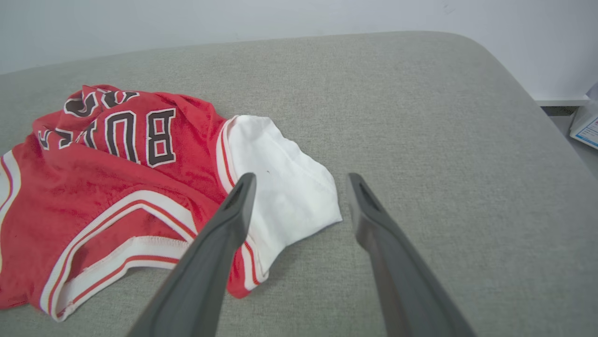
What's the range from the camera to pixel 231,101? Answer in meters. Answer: Approx. 0.280 m
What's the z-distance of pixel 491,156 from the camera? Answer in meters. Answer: Approx. 0.215 m
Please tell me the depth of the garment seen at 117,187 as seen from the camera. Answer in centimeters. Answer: Approx. 20.2 cm
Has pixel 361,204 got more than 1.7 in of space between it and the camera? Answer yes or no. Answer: Yes
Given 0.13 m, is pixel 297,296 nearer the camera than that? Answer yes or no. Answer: No
